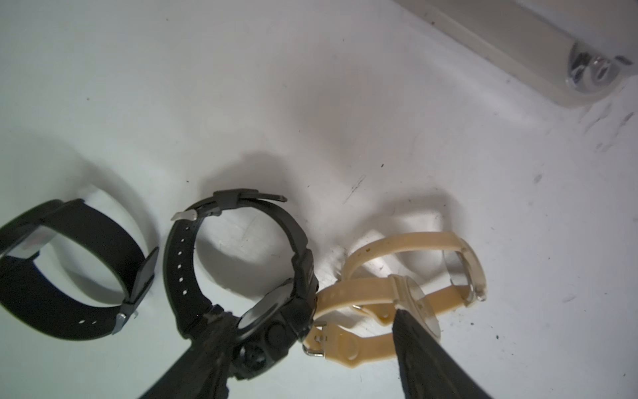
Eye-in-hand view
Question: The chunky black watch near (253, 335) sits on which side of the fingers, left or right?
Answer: left

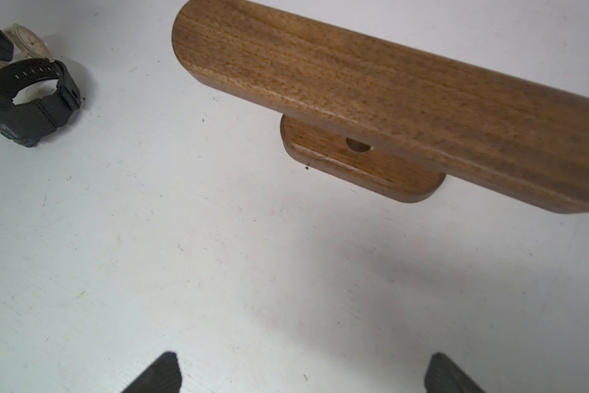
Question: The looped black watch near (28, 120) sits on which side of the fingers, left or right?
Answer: left

